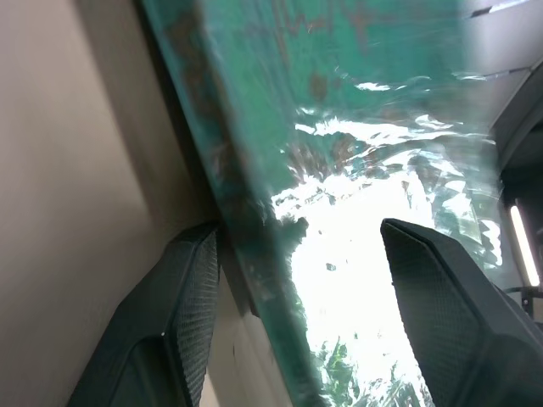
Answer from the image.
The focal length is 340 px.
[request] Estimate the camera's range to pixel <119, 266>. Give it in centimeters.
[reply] About 8cm.
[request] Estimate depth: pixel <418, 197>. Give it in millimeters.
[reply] About 151mm.
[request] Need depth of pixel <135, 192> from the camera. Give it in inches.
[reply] About 3in.
